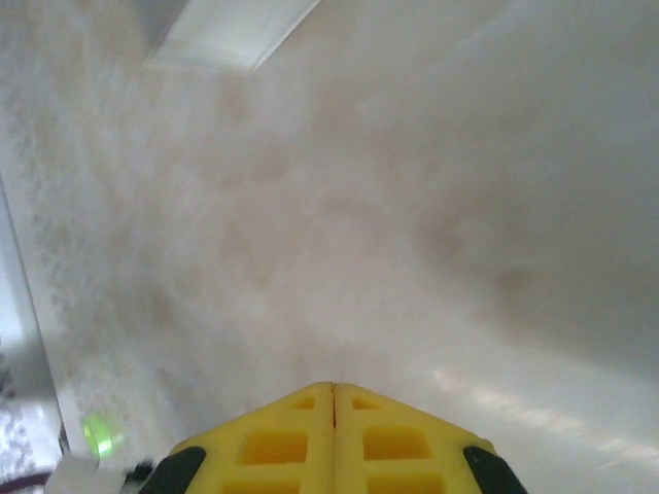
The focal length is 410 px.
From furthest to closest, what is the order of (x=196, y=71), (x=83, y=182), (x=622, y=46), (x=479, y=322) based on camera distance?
(x=83, y=182) → (x=196, y=71) → (x=479, y=322) → (x=622, y=46)

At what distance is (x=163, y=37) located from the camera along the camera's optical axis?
0.12 m

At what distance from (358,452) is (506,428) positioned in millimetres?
67

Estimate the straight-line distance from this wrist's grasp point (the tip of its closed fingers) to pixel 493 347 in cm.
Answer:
4.7

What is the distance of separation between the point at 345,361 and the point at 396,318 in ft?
0.10

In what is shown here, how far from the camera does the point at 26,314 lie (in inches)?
21.76

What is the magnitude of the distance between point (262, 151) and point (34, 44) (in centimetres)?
25.9

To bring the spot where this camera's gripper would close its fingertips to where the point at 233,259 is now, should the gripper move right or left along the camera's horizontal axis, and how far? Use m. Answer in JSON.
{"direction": "left", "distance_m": 0.044}

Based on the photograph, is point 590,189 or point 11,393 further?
point 11,393

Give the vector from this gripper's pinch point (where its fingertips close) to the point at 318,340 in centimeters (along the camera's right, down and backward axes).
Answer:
(-0.5, -0.1, -6.1)

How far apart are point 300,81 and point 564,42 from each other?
7.7 cm

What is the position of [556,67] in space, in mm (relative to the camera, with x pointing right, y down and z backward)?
(48, -39, -84)

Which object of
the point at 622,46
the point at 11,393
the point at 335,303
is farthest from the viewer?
the point at 11,393

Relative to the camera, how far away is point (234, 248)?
0.18 metres

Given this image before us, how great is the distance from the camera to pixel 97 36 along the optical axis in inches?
8.71

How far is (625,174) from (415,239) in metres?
0.05

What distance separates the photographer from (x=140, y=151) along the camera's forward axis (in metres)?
0.22

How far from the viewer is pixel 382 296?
12.9cm

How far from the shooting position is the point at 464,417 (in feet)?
0.39

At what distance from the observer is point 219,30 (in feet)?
0.39

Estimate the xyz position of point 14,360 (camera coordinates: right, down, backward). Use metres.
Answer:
(-0.435, 0.151, -0.554)

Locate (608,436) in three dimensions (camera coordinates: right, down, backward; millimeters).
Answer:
(65, 43, -93)

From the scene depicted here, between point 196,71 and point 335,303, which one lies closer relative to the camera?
point 335,303

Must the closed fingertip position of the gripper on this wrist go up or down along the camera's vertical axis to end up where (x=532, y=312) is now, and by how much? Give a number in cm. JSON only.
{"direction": "up", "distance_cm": 2.0}

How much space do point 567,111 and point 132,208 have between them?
231 mm

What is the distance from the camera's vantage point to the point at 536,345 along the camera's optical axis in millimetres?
100

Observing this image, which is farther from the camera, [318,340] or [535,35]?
[318,340]
